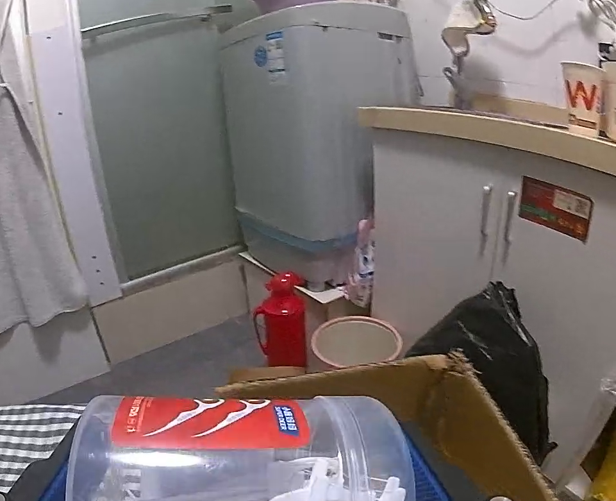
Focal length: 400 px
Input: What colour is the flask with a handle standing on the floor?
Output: The flask is red.
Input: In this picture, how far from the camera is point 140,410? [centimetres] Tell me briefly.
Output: 8.6 cm or so.
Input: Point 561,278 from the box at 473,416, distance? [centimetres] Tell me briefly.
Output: ~47.6 cm
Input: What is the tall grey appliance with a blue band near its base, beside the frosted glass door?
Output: A washing machine
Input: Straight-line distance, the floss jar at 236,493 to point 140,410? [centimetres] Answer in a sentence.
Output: That's roughly 3.2 cm.
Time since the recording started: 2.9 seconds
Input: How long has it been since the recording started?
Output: It has been 2.9 seconds since the recording started.
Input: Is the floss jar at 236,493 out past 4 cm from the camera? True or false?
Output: true
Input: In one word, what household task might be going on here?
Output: Tidying
